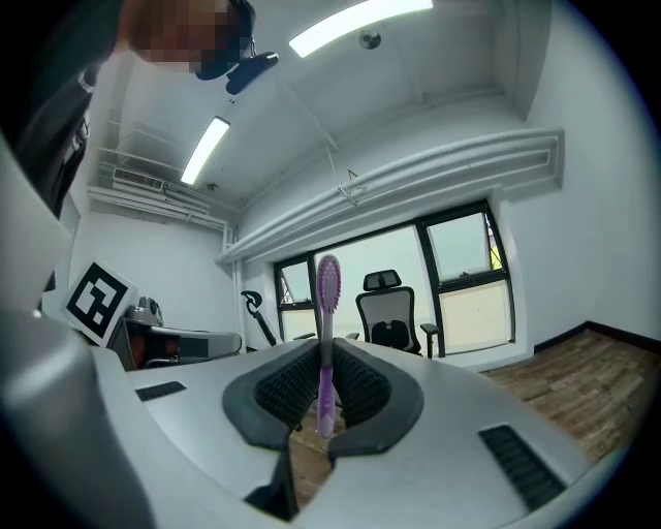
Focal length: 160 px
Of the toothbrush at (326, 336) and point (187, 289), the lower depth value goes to the toothbrush at (326, 336).
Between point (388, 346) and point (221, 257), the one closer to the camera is point (388, 346).
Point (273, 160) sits 2.32 meters from the camera.
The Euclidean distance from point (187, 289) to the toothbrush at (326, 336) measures 3.40 meters.
